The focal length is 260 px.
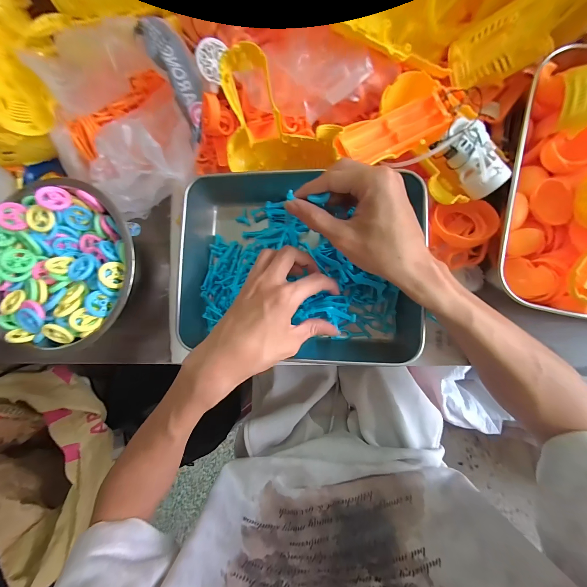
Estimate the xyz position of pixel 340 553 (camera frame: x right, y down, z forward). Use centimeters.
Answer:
(5.4, 30.0, 29.6)

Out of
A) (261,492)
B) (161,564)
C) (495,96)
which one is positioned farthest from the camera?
(261,492)

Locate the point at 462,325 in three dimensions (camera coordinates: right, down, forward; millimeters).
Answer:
(141, 27, 214)

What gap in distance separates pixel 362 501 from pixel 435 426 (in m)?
0.153

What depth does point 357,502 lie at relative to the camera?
315 mm

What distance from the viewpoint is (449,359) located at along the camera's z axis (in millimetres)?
284

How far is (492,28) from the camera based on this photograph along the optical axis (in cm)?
23.6

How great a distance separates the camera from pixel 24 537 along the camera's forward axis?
0.505 meters

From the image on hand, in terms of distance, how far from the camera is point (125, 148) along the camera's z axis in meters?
0.282

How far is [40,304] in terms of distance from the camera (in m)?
0.284

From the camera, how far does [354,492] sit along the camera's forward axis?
1.055 ft

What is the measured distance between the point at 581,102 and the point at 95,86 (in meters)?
0.483

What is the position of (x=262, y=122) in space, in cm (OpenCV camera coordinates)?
(-3.5, -19.5, 29.3)

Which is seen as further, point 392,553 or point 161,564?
point 392,553

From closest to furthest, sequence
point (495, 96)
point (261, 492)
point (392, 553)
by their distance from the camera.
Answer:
point (495, 96) < point (392, 553) < point (261, 492)

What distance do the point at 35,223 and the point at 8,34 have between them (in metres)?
0.250

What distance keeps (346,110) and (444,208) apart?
14.9cm

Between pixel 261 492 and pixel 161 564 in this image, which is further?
pixel 261 492

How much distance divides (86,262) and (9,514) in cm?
63.0

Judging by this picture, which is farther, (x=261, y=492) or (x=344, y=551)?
(x=261, y=492)

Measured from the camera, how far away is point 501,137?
269mm

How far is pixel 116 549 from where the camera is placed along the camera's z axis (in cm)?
22.5

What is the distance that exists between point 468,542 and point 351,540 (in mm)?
124
